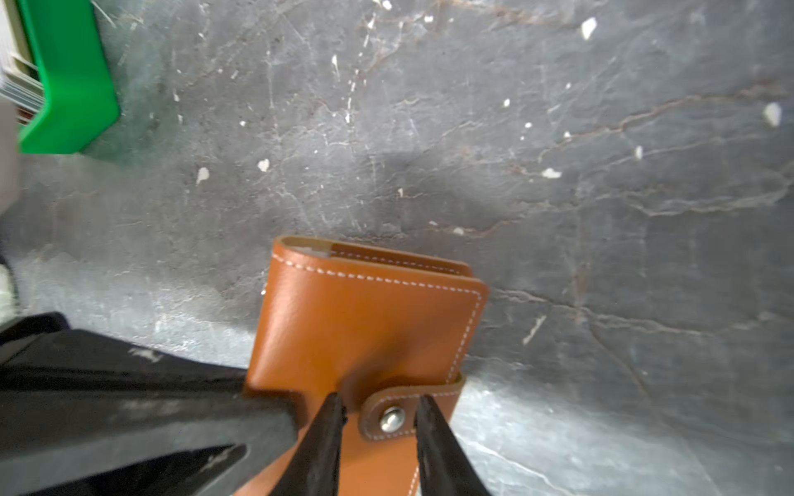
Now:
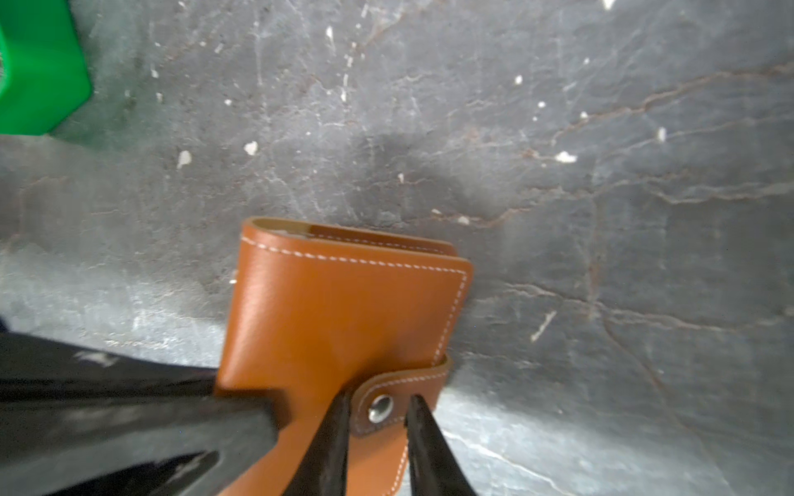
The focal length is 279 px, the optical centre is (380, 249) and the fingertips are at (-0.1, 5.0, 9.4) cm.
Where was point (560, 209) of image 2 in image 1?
[547, 221]
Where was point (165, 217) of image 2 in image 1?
[185, 228]
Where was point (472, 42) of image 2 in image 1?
[464, 69]
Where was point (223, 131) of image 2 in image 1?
[238, 150]
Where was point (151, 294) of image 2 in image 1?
[172, 299]
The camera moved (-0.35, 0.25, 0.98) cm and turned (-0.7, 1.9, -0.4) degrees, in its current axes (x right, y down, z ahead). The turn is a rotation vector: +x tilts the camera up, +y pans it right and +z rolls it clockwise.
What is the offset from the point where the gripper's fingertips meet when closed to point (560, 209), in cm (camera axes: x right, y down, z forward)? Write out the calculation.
In image 1: (547, 221)
Lens distortion: small
With the camera's turn undone = (547, 221) rotated by (0.7, -1.9, 0.4) degrees = (535, 219)
Parallax in x = 535 - 560 = -25 px
Pixels from centre = 535 - 380 = 155 px
Depth = (focal length · move right - pixels from centre · move ahead) / parallax = (279 · (-0.35) - 155 · 0.98) / (-25) = (-97.65 - 151.9) / (-25) = -249.55 / (-25) = 10.0 cm
Right of the camera = (x - centre x) · depth / focal length = (560 - 380) · 10.0 / 279 = 6.5 cm
Down from the camera = (y - centre y) · depth / focal length = (209 - 249) · 10.0 / 279 = -1.4 cm
Offset = (right, down, depth) - fingertips = (6.5, -1.4, 10.0) - (-0.1, 5.0, 9.4) = (6.6, -6.4, 0.6) cm
Would the fingertips close on that exact spot? no
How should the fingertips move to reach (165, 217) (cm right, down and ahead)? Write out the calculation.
In image 1: (185, 228)
Lens distortion: small
With the camera's turn undone = (185, 228) rotated by (0.7, -1.9, 0.4) degrees = (171, 223)
Parallax in x = 171 - 165 = 6 px, too small to triangulate
Depth ≈ 17.8 cm
Right of the camera = (x - centre x) · depth / focal length = (165 - 380) · 17.8 / 279 = -13.7 cm
Down from the camera = (y - centre y) · depth / focal length = (217 - 249) · 17.8 / 279 = -2.0 cm
Offset = (right, down, depth) - fingertips = (-13.7, -2.0, 17.8) - (-0.1, 5.0, 9.4) = (-13.6, -7.0, 8.4) cm
Would the fingertips close on that exact spot? no
